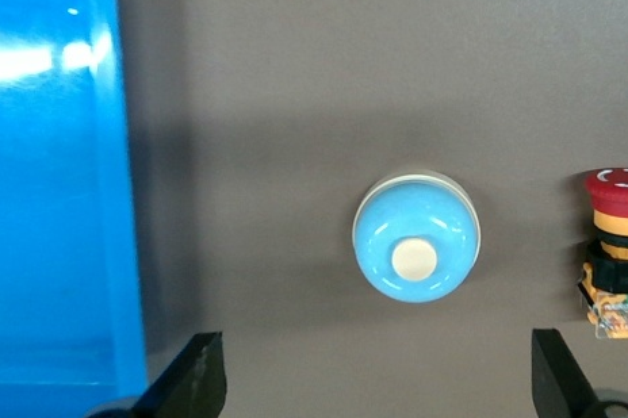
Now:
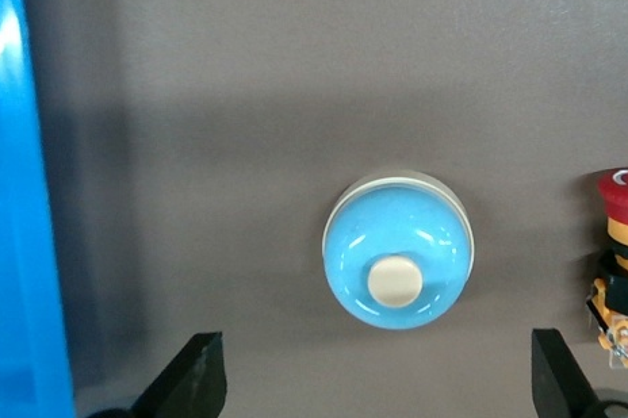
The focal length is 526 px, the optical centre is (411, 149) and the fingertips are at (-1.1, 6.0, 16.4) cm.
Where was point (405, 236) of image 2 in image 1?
[423, 222]
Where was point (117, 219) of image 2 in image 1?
[183, 211]
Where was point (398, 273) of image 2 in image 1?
[417, 252]
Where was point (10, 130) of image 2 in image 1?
[102, 134]
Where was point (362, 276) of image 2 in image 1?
[387, 255]
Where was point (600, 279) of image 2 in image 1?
[587, 263]
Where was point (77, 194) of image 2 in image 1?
[154, 190]
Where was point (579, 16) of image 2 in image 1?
[569, 41]
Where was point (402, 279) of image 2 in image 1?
[420, 257]
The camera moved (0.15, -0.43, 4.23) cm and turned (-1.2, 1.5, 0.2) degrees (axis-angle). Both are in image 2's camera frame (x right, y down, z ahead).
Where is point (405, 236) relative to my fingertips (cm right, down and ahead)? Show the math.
Same point in image 1: (423, 222)
Lens distortion: small
Corrected for the turn = (423, 222) rotated by (1.2, -1.5, -0.2) degrees = (409, 211)
Shift in y = 211 - 236 = -25 px
Pixels from centre = 211 - 149 = 62 px
Depth = (focal length × move down - pixels from centre × move ahead) / shift = (526 × (-0.43) - 62 × 4.23) / (-25) = (-226.18 - 262.26) / (-25) = -488.44 / (-25) = 19.5 cm
Right of the camera = (x - centre x) × depth / focal length = (405 - 411) × 19.5 / 526 = -0.2 cm
Down from the camera = (y - centre y) × depth / focal length = (236 - 149) × 19.5 / 526 = 3.2 cm
From the fingertips = (right, down, depth) - fingertips = (-0.2, 3.2, 19.5) - (-1.1, 6.0, 16.4) = (0.9, -2.8, 3.1) cm
Between the fingers? no
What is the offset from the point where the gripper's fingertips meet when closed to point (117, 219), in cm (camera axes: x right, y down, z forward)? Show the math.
Same point in image 1: (183, 211)
Lens distortion: small
Corrected for the turn = (183, 211) rotated by (1.2, -1.5, -0.2) degrees = (167, 201)
Shift in x = 167 - 117 = 50 px
Pixels from centre = 167 - 411 = -244 px
Depth = (focal length × move right - pixels from centre × move ahead) / shift = (526 × 0.15 - (-244) × 4.23) / 50 = (78.9 - (-1032.12)) / 50 = 1111.02 / 50 = 22.2 cm
Right of the camera ≈ -12.6 cm
Down from the camera ≈ 3.0 cm
From the fingertips = (right, down, depth) - fingertips = (-12.6, 3.0, 22.2) - (-1.1, 6.0, 16.4) = (-11.5, -3.0, 5.8) cm
Between the fingers? no
